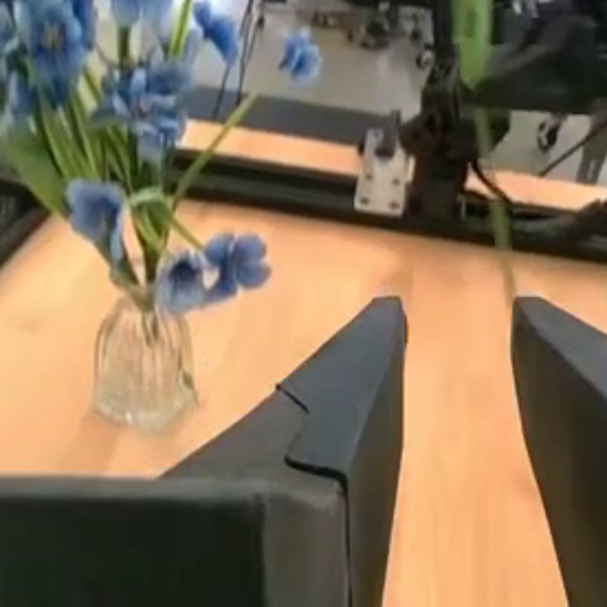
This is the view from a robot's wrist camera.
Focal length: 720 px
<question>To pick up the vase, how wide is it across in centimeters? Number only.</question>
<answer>6.2</answer>
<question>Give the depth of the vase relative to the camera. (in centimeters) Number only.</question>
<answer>48.2</answer>
